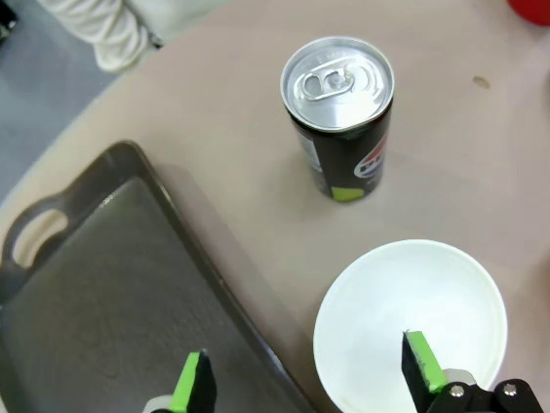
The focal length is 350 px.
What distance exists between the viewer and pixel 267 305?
242mm

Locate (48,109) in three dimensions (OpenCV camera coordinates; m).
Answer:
(-1.034, -0.441, 1.341)

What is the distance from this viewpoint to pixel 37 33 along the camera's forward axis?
5.096ft

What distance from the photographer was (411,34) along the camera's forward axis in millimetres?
268

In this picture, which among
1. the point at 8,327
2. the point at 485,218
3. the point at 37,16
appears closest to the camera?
the point at 485,218

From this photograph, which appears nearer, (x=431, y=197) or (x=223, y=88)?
(x=431, y=197)

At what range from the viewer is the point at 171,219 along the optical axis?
26.9 cm

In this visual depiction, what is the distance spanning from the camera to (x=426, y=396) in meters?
0.092

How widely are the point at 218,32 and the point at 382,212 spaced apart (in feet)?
0.740

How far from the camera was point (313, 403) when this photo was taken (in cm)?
21.1

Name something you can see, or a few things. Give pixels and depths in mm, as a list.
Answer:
- Pepsi can (338, 120): 144 mm
- cream bowl (404, 291): 186 mm

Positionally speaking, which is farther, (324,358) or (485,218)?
(485,218)

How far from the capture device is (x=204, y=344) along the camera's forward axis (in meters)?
0.243

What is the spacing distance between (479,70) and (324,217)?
18.3 cm

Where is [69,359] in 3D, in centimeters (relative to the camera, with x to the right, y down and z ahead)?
(-18.9, 13.8, 26.4)

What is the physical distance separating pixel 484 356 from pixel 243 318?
0.149 metres

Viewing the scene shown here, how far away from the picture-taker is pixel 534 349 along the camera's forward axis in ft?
0.633

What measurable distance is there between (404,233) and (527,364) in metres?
0.140
